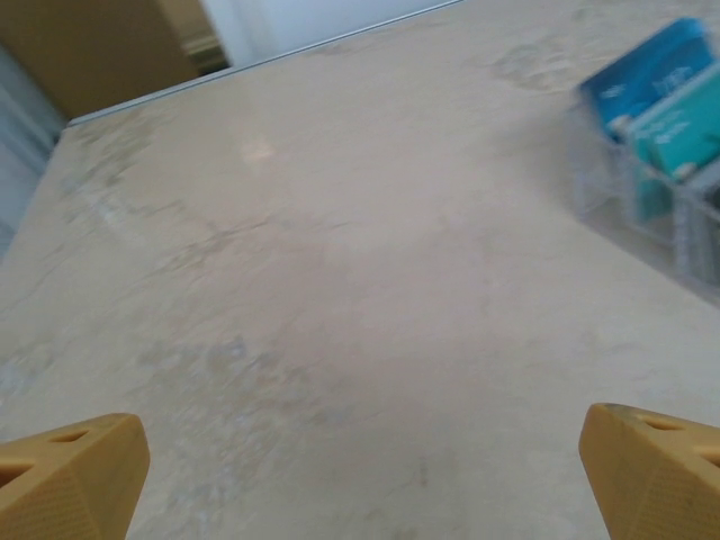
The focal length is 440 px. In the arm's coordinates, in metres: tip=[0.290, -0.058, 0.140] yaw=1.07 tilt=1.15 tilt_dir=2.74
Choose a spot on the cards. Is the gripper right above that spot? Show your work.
Cards: at (658, 107)
Going straight down, the gripper lands at: (421, 525)
Error right in the picture ≈ 0.137 m
Error up in the picture ≈ 0.162 m
Picture right, in the arm's axes = (cos(yaw), sin(yaw)) = (cos(1.07), sin(1.07)) = (0.480, 0.877)
Picture up, in the arm's axes = (-sin(yaw), cos(yaw)) = (-0.877, 0.480)
Move = error right × picture right + error up × picture up = 0.137 × (0.480, 0.877) + 0.162 × (-0.877, 0.480) = (-0.076, 0.198) m
Target = tip + move = (0.290, -0.058) + (-0.076, 0.198) = (0.214, 0.140) m
Distance to move = √((-0.076)² + 0.198²) = 0.212 m
Lined up (within 0.02 m)? 0.212 ≥ 0.02, so no
